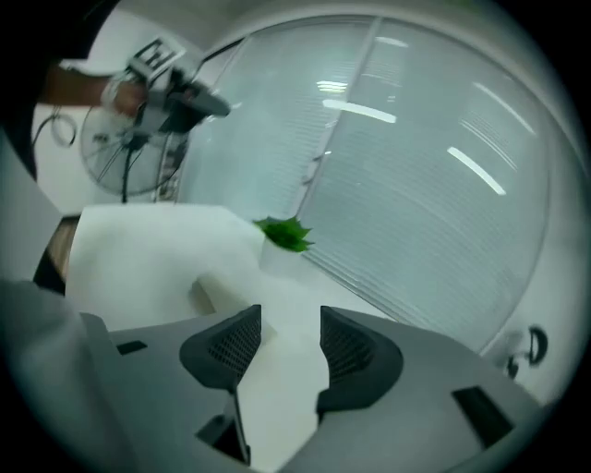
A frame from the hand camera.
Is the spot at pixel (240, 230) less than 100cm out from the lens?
yes
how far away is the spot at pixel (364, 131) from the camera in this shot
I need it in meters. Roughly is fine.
It's 0.40m away.
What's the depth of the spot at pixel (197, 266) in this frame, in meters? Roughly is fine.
About 0.28m.
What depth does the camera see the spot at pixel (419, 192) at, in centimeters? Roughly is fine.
Estimated at 36cm.
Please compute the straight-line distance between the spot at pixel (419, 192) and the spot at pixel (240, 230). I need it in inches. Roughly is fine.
They're about 27in apart.
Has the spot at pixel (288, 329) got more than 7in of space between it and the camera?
yes
